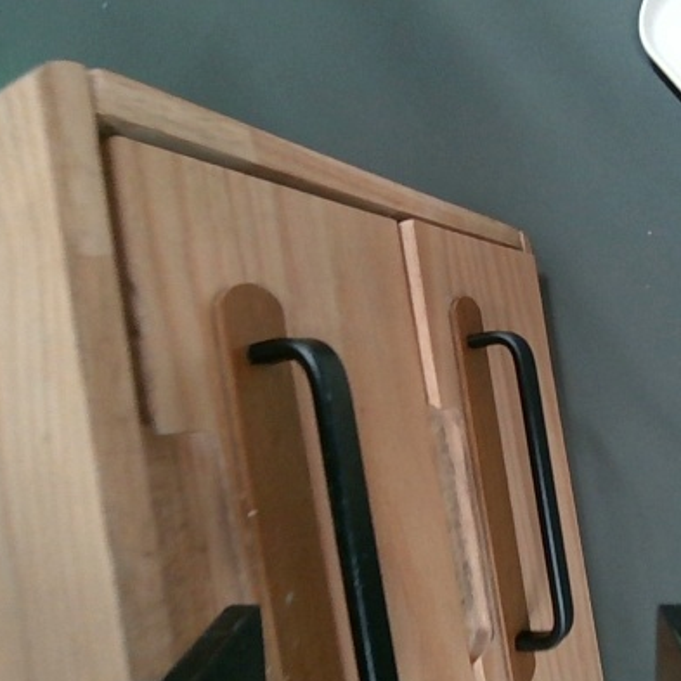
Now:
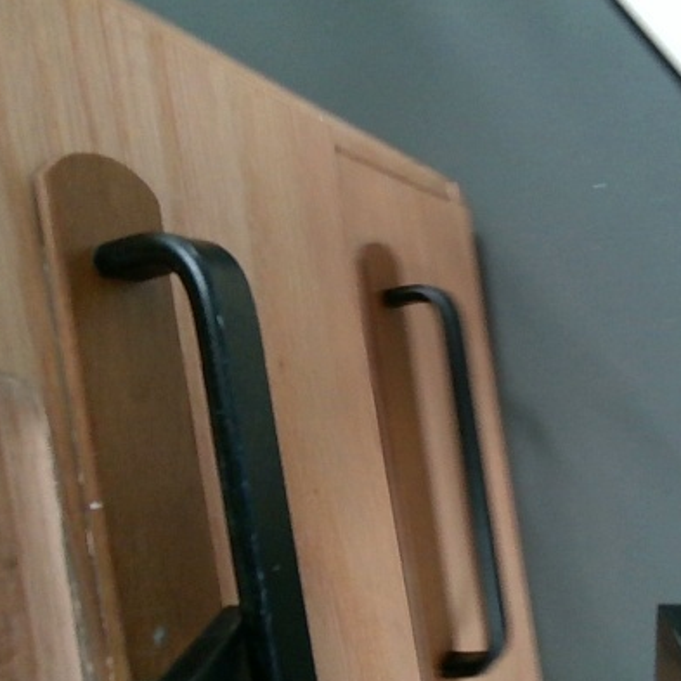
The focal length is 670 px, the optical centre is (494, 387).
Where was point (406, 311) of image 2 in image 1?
[484, 350]
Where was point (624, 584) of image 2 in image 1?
[672, 579]
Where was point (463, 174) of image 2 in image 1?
[531, 222]
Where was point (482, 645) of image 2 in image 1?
[549, 625]
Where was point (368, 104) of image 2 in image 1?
[449, 161]
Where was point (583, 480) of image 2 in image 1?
[636, 488]
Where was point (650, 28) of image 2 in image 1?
out of view
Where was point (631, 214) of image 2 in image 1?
[678, 258]
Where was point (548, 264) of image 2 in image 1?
[605, 300]
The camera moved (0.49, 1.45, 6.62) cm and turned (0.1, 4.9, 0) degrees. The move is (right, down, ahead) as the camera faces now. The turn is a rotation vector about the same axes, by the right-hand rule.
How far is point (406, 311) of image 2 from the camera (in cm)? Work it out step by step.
In image 1: (484, 350)
Lens distortion: small
With the camera's turn undone = (484, 350) rotated by (-0.1, -4.9, 0) degrees = (426, 351)
Disparity in y = 351 - 311 = 40 px
Pixels from centre = 351 - 387 = -36 px
Depth = (focal length * move down - pixels from centre * move ahead) / disparity = (670 * 1.45 - (-36) * 6.62) / 40 = (971.5 - (-238.32)) / 40 = 1209.82 / 40 = 30.2 cm
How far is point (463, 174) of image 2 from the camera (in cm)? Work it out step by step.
In image 1: (531, 222)
Lens distortion: small
With the camera's turn undone = (531, 222) rotated by (-0.1, -4.9, 0) degrees = (474, 223)
Disparity in y = 223 - 174 = 49 px
Pixels from centre = 223 - 387 = -164 px
Depth = (focal length * move down - pixels from centre * move ahead) / disparity = (670 * 1.45 - (-164) * 6.62) / 49 = (971.5 - (-1085.68)) / 49 = 2057.18 / 49 = 42.0 cm
